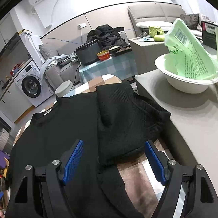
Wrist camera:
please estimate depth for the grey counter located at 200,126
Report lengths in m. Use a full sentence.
The camera sees the grey counter located at 200,126 at a depth of 0.112m.
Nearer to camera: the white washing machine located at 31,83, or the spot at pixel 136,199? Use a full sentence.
The nearer to the camera, of the white washing machine located at 31,83 and the spot at pixel 136,199, is the spot at pixel 136,199.
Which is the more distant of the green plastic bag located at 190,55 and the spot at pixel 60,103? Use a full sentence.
Between the green plastic bag located at 190,55 and the spot at pixel 60,103, the one lying at greater depth is the spot at pixel 60,103.
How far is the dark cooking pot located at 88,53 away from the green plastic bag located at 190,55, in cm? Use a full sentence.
In the real scene, the dark cooking pot located at 88,53 and the green plastic bag located at 190,55 are separated by 102.3cm, point to point.
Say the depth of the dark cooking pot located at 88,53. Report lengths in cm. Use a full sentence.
The dark cooking pot located at 88,53 lies at roughly 95.6cm from the camera.
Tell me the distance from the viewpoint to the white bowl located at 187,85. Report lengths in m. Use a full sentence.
From where the picture was taken, the white bowl located at 187,85 is about 0.137m away.
